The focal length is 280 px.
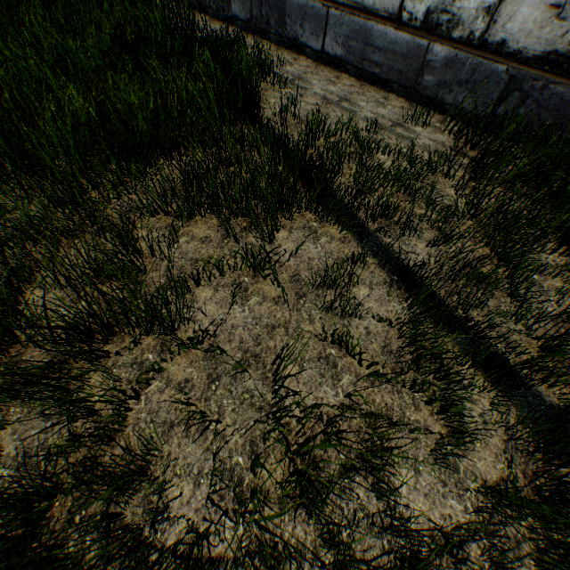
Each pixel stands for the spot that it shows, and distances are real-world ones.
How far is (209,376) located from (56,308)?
1.43 meters

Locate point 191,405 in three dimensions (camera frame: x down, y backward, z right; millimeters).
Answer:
(801, -1893, -618)

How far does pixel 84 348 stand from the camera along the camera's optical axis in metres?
2.03

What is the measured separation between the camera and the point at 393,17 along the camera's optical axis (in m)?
4.21

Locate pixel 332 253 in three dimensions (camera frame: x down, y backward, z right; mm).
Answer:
(-316, -2846, 476)

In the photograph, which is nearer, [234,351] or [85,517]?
[85,517]

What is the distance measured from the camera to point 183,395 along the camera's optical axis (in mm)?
2039

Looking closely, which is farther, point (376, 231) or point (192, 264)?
point (376, 231)

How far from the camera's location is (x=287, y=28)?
17.6ft

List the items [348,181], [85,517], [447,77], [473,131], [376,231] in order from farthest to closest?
[447,77] > [473,131] > [348,181] > [376,231] > [85,517]

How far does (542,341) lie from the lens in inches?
92.3

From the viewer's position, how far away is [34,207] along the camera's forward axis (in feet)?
9.70

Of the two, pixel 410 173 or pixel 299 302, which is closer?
pixel 299 302

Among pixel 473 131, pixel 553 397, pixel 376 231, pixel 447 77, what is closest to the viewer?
pixel 553 397

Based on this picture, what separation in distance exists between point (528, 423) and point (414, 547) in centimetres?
111

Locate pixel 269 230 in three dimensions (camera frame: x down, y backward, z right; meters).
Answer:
(-0.52, -2.68, -0.15)

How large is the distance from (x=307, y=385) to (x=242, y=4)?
24.0 ft

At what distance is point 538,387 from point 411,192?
86.4 inches

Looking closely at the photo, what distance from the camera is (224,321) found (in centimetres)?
223

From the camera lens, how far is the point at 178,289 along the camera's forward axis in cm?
252

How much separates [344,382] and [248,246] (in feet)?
5.06

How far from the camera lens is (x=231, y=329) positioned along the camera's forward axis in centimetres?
234

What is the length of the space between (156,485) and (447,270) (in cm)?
296
